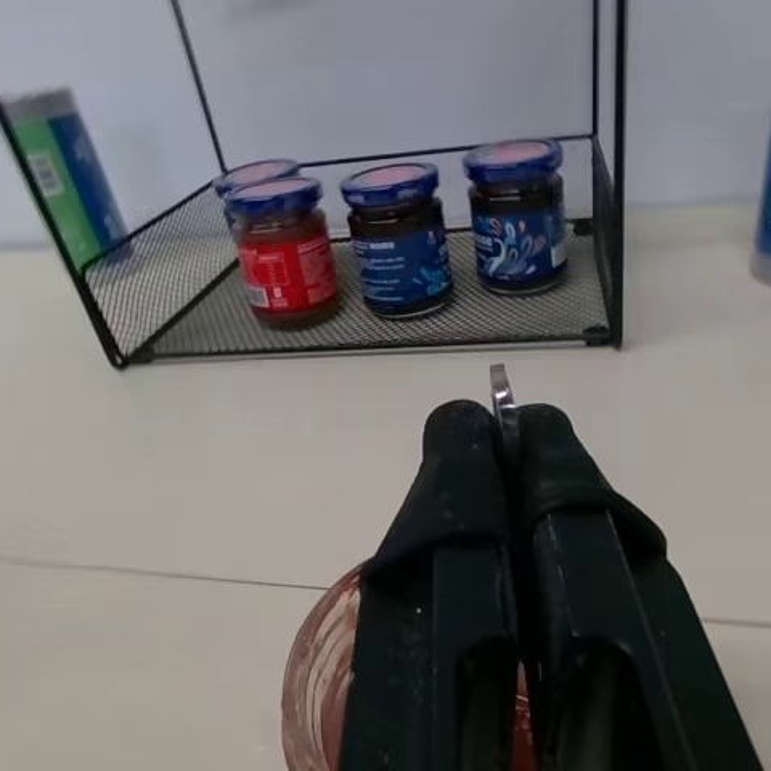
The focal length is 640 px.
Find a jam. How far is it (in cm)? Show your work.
Location: (397, 228)
Opposite edges: (354, 247), (445, 234)
Size in pixels = √((445 − 354)² + (247 − 234)²) = 92 px
Physical size ≈ 5.2 cm
Depth = focal length × physical size / size in pixels = 640 × 5.2 / 92 = 36.2 cm
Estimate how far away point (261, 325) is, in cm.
39.9
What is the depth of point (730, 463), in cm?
23.9
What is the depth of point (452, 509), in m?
0.066
